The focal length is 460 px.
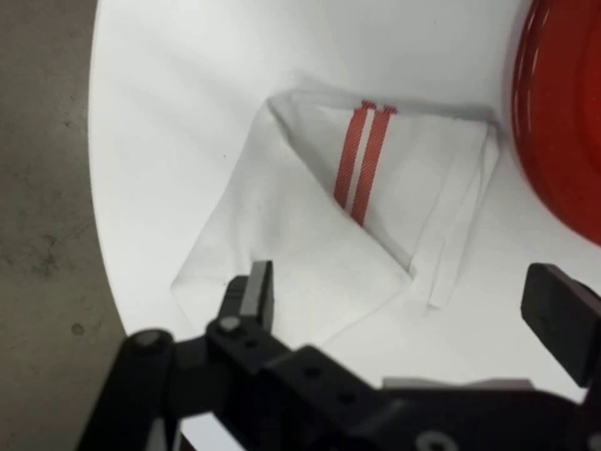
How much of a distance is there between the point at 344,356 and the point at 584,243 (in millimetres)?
194

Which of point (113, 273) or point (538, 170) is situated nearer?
point (538, 170)

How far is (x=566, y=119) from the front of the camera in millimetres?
271

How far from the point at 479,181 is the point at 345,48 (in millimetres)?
122

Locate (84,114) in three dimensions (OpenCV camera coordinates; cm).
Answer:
(-47.1, -24.1, 101.3)

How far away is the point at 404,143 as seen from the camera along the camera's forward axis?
294mm

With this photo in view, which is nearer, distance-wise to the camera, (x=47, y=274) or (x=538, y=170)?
(x=538, y=170)

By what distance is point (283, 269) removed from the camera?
1.116 ft

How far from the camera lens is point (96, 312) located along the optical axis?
3.945ft

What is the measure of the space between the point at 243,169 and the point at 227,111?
3.9 cm

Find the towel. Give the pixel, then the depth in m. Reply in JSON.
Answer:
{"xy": [310, 251], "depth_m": 0.332}

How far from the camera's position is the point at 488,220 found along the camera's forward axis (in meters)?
0.316

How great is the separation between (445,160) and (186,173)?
172mm

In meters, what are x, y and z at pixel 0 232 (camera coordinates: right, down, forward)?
(-0.718, 0.017, 1.115)

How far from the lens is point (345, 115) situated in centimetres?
28.9

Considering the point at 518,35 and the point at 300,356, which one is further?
the point at 518,35

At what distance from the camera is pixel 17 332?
1.222 m

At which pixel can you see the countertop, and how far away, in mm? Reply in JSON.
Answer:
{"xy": [160, 126], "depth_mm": 300}

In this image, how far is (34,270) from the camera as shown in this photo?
1.154 meters
